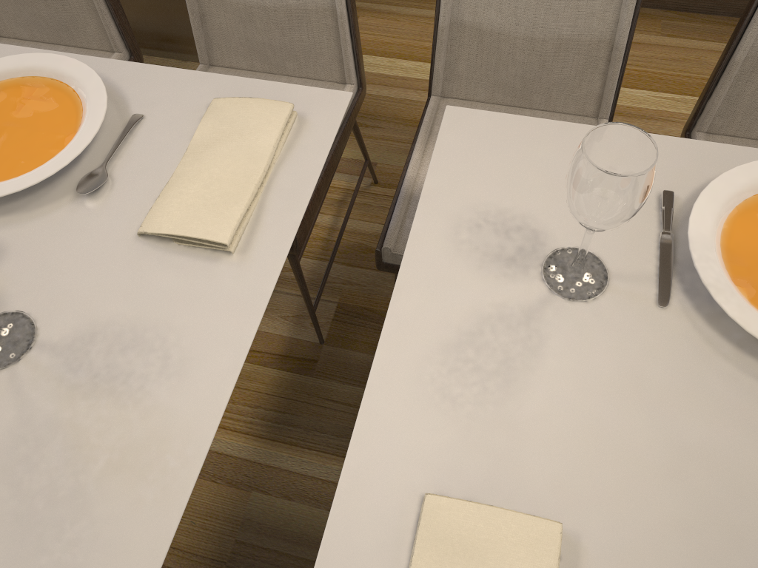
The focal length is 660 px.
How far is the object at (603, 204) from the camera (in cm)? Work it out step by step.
Edges: (625, 124), (577, 301)
Real size ~ 20.8 cm
Size in the image = sqrt((625 - 577)**2 + (301 - 124)**2) = 183 px
Distance = focal length * real size / size in the image = 660 * 20.8 / 183 = 75.0 cm
